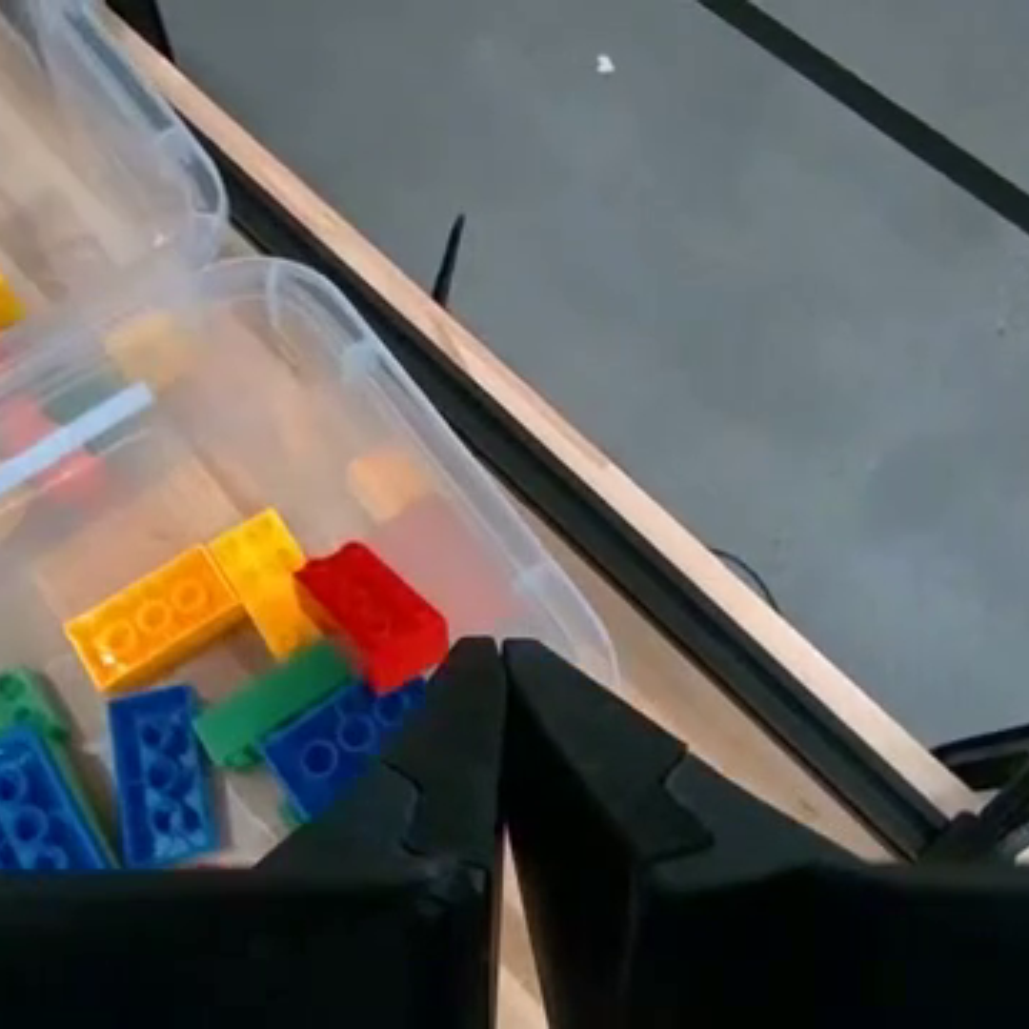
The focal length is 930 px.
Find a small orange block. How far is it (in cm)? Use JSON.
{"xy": [170, 613], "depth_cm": 37.6}
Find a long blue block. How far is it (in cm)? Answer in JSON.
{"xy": [164, 784], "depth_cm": 35.0}
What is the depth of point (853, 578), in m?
1.33
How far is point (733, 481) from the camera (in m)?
1.38
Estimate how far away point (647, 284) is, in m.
1.50
